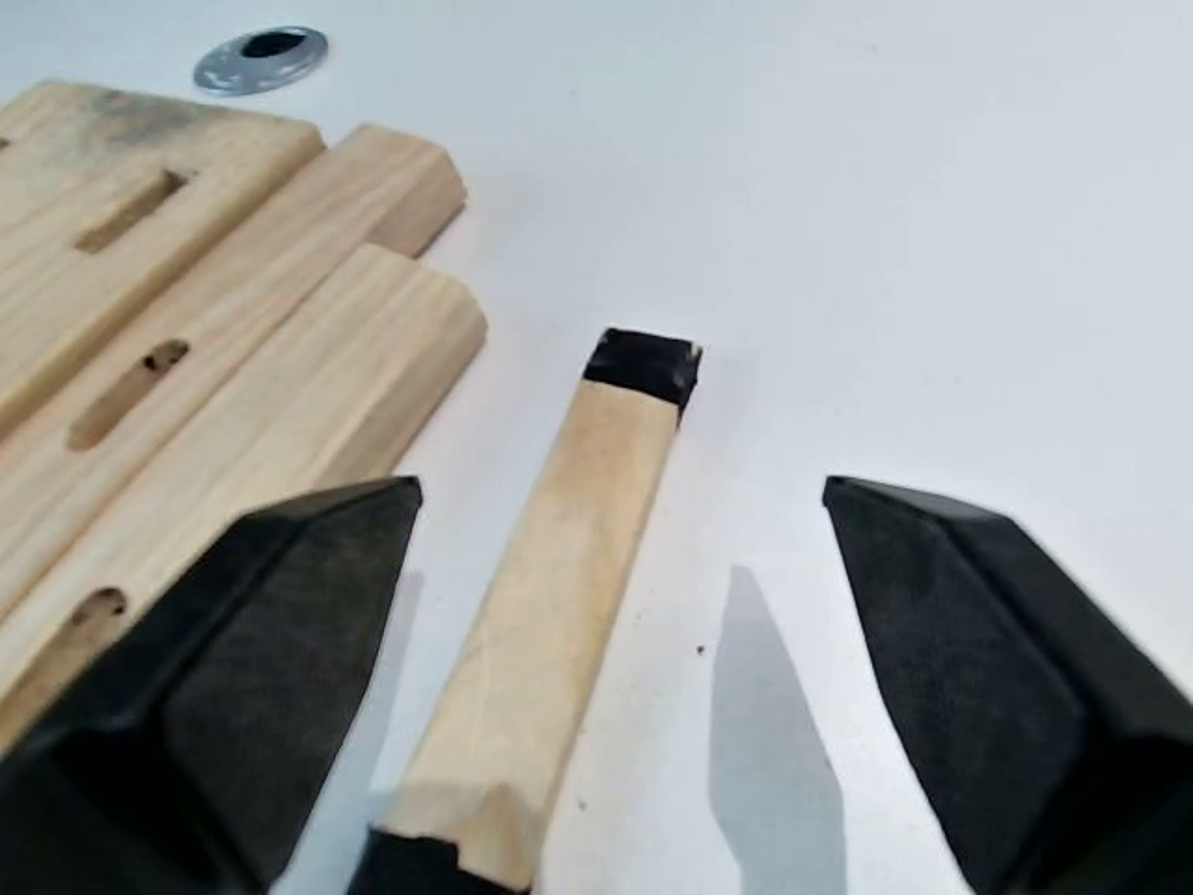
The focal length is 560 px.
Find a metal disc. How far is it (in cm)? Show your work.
Location: (263, 60)
Opposite edges: (195, 77), (327, 44)
Size in the image = sqrt((327 - 195)^2 + (77 - 44)^2) = 136 px
Real size: about 5.9 cm
Depth = focal length * real size / size in the image = 560 * 5.9 / 136 = 24.3 cm
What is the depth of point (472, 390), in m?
0.149
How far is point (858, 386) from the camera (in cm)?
14.2
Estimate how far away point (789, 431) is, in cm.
13.7
